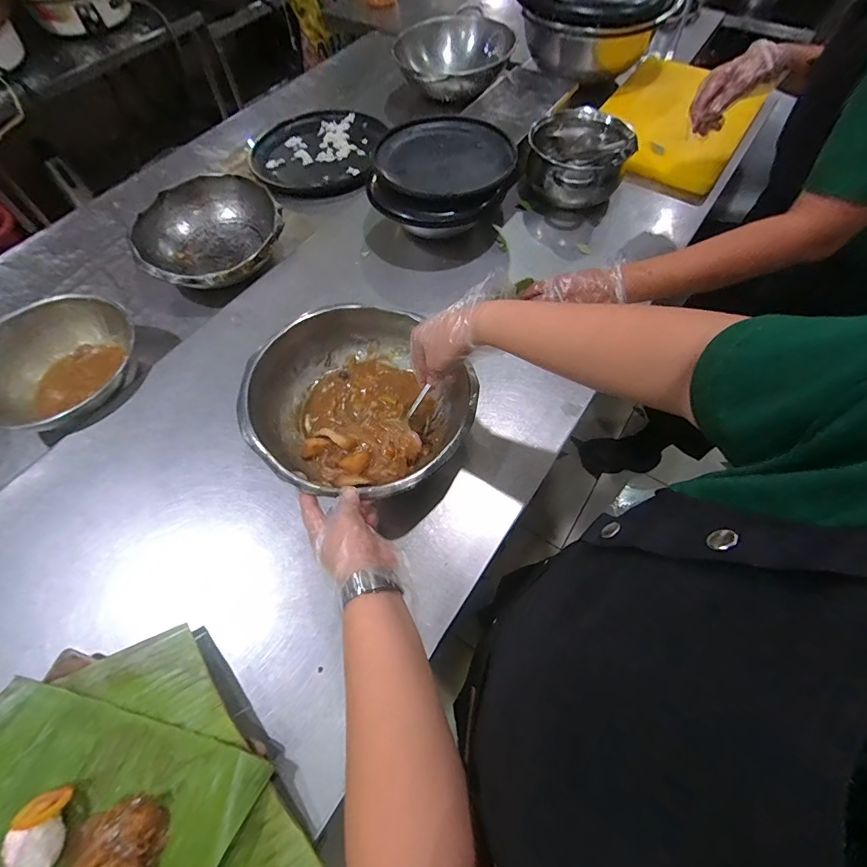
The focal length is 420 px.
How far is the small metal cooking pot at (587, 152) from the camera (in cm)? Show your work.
Endpoints: (527, 150), (636, 150)
Real span ≈ 21.1 cm
Span in pixels = 636 - 527 = 109 px
Depth = focal length · real span / span in pixels = 420 · 21.1 / 109 = 81.3 cm
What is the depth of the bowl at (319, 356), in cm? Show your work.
Endpoints: (236, 402), (477, 402)
Real span ≈ 32.6 cm
Span in pixels = 477 - 236 = 241 px
Depth = focal length · real span / span in pixels = 420 · 32.6 / 241 = 56.8 cm
